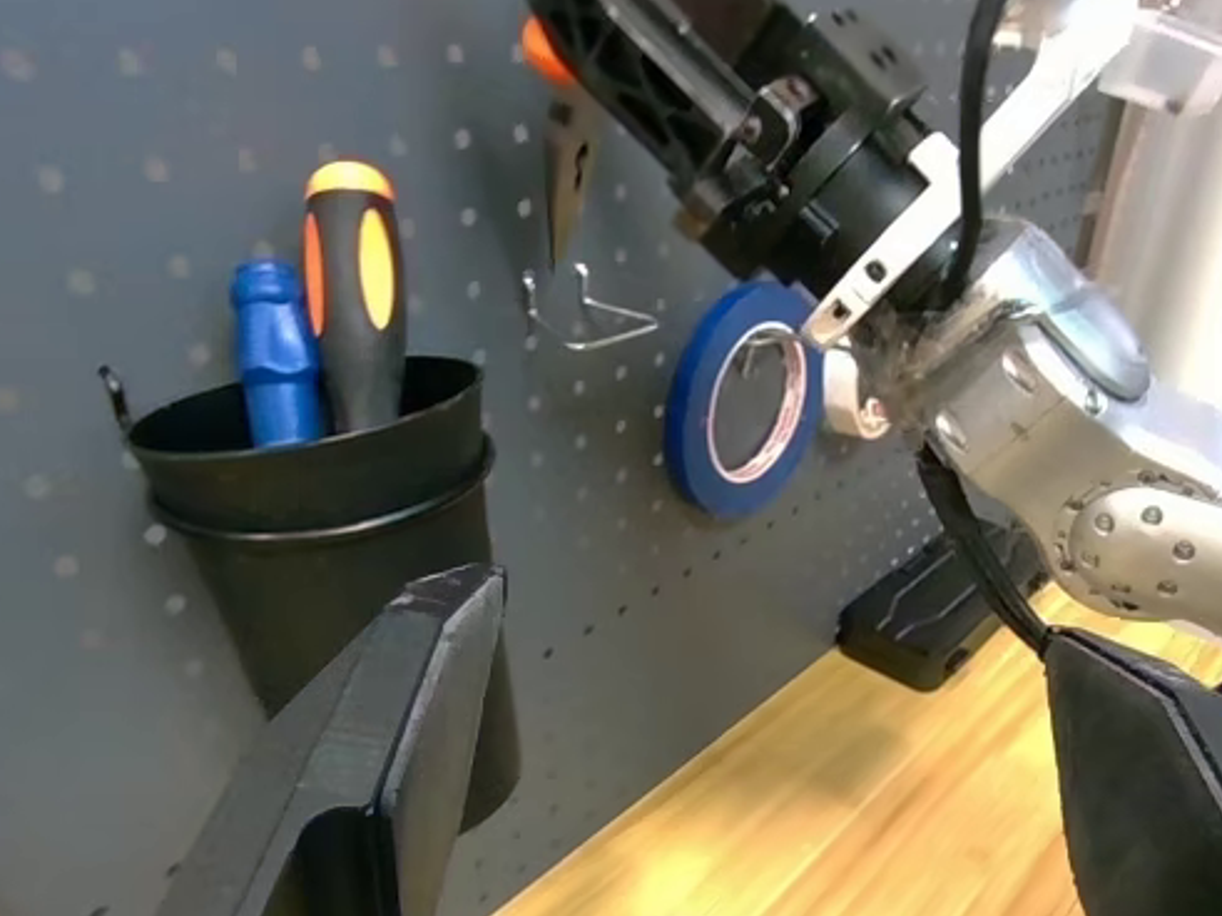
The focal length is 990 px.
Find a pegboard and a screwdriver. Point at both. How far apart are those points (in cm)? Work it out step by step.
Pegboard: at (128, 140), depth: about 24.3 cm
Screwdriver: at (349, 235), depth: about 26.2 cm
Difference in the image plane: about 5.1 cm
Depth difference = 26.2 - 24.3 = 1.9 cm
Total distance = sqrt(difference in the image plane^2 + depth difference^2) = sqrt(5.1^2 + 1.9^2) = 5.4 cm
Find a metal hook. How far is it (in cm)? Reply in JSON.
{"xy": [640, 322], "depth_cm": 40.3}
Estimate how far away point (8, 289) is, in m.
0.23
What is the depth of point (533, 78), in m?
0.33
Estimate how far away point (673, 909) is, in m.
0.51
